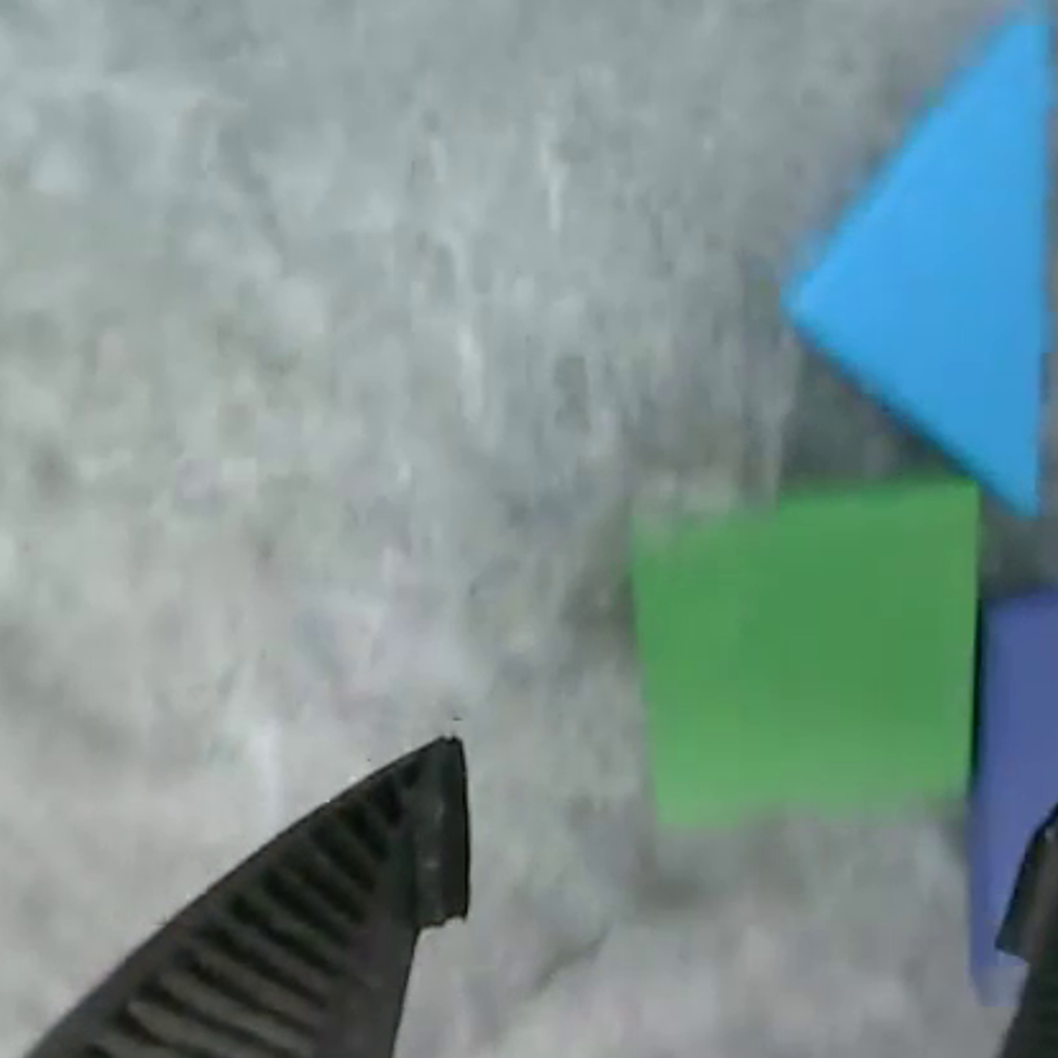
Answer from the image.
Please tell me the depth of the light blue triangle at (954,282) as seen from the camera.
11.6 cm

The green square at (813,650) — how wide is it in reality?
3.6 cm

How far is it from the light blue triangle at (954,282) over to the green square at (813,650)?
4.1 cm

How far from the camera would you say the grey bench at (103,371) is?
12.5 cm

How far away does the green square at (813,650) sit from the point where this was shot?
12.9 cm

